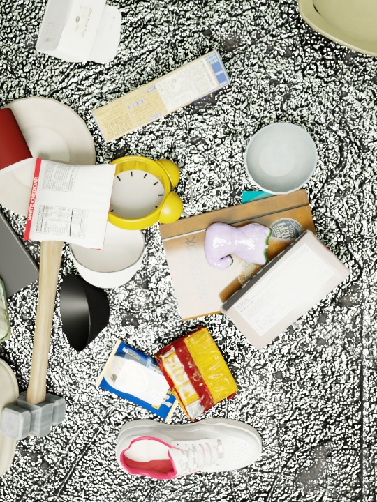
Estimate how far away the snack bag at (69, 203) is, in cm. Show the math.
Edge pixels: (105, 163), (92, 249)
Real span ≈ 13.0 cm
Span in pixels = √((105 - 92)² + (249 - 163)²) = 87 px
Focal length ≈ 640 px
Depth = focal length × real span / span in pixels = 640 × 13.0 / 87 = 95.6 cm
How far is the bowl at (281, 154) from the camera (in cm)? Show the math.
Edge pixels: (244, 158), (318, 158)
Real span ≈ 11.2 cm
Span in pixels = 318 - 244 = 74 px
Depth = focal length × real span / span in pixels = 640 × 11.2 / 74 = 96.9 cm
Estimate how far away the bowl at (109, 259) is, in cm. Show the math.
Edge pixels: (70, 252), (144, 252)
Real span ≈ 11.4 cm
Span in pixels = 144 - 70 = 74 px
Depth = focal length × real span / span in pixels = 640 × 11.4 / 74 = 98.6 cm
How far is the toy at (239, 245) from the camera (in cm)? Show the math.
Edge pixels: (204, 245), (267, 245)
Real span ≈ 9.8 cm
Span in pixels = 267 - 204 = 63 px
Depth = focal length × real span / span in pixels = 640 × 9.8 / 63 = 99.6 cm
